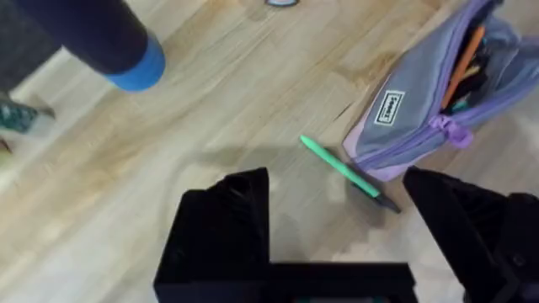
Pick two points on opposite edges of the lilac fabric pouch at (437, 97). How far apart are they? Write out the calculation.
Physical size ≈ 22.7 cm
Edges: (358, 166), (514, 32)
Size in pixels = √((514 − 358)² + (166 − 32)²) = 206 px
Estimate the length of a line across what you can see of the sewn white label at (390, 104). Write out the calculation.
Physical size ≈ 3.9 cm
Edges: (383, 124), (396, 90)
Size in pixels = √((396 − 383)² + (124 − 90)²) = 36 px
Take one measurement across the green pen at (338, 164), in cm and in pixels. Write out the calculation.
Physical size ≈ 14.5 cm
Edges: (301, 135), (398, 212)
Size in pixels = √((398 − 301)² + (212 − 135)²) = 124 px
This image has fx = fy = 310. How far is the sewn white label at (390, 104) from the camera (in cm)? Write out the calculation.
Depth = focal length × physical size ÷ size in pixels = 310 × 3.9 ÷ 36 = 33.6 cm
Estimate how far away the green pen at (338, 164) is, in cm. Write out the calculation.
Depth = focal length × physical size ÷ size in pixels = 310 × 14.5 ÷ 124 = 36.2 cm
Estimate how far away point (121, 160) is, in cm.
37.2
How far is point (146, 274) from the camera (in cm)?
35.3
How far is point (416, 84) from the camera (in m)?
0.304
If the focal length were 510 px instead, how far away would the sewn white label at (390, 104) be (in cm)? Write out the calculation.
Depth = focal length × physical size ÷ size in pixels = 510 × 3.9 ÷ 36 = 55.2 cm
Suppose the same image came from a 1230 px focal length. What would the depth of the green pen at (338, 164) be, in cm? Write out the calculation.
Depth = focal length × physical size ÷ size in pixels = 1230 × 14.5 ÷ 124 = 143.8 cm
